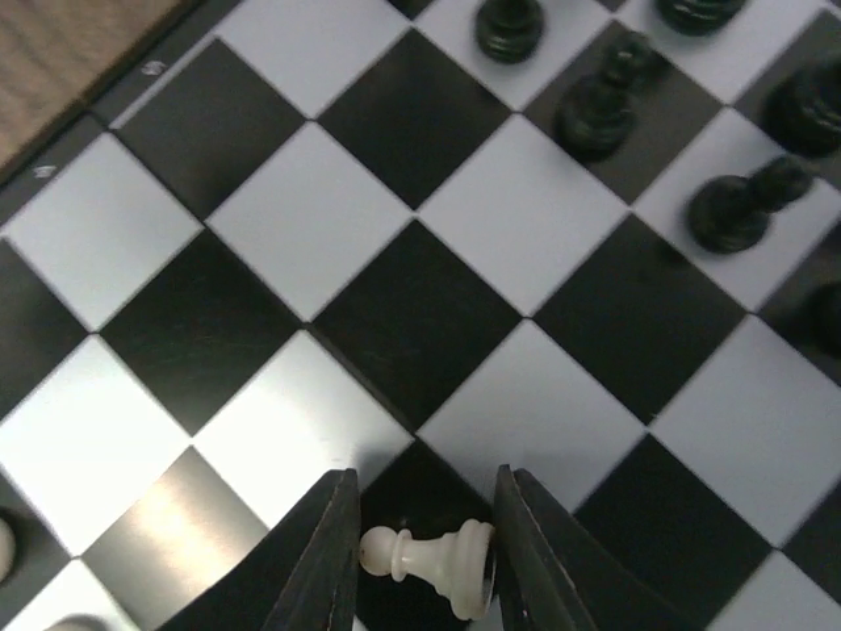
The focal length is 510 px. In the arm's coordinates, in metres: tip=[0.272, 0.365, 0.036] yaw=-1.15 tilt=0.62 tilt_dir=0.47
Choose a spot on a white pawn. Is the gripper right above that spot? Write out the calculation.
White pawn: pixel (451, 561)
Spot straight below the gripper: (427, 496)
Error right in the picture ≈ 0.004 m
Error up in the picture ≈ -0.009 m
Picture right, in the arm's axes = (cos(yaw), sin(yaw)) = (cos(-1.15), sin(-1.15)) = (0.408, -0.913)
Picture up, in the arm's axes = (-sin(yaw), cos(yaw)) = (0.913, 0.408)
Move = error right × picture right + error up × picture up = 0.004 × (0.408, -0.913) + (-0.009) × (0.913, 0.408) = (-0.007, -0.007) m
Target = tip + move = (0.272, 0.365) + (-0.007, -0.007) = (0.265, 0.358) m
Length of the move = √((-0.007)² + (-0.007)²) = 0.010 m
Lined up (within 0.02 m)? 0.010 < 0.02, so yes
